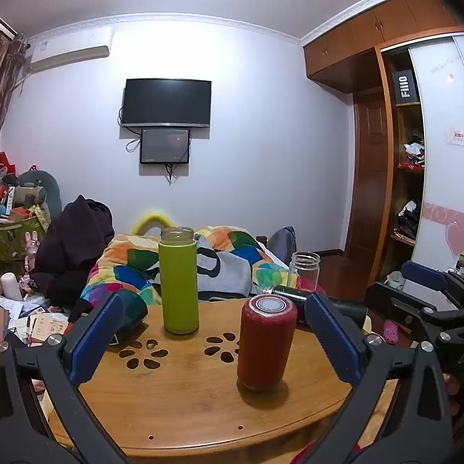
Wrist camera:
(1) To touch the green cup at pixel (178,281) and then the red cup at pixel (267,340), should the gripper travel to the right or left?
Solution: right
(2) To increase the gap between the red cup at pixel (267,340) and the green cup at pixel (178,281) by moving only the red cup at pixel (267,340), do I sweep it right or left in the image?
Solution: right
